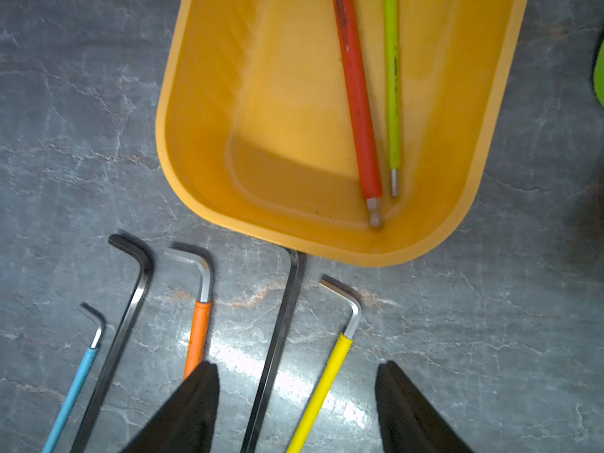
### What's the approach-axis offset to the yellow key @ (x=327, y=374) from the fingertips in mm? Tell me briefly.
The yellow key @ (x=327, y=374) is 64 mm ahead.

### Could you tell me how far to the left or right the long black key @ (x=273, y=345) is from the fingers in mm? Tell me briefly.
For the long black key @ (x=273, y=345): 14 mm to the left.

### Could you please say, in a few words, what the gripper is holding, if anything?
Nothing at all

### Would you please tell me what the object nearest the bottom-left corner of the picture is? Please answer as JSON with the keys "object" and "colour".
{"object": "hex key", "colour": "blue"}

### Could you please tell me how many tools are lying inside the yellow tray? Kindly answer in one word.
Two

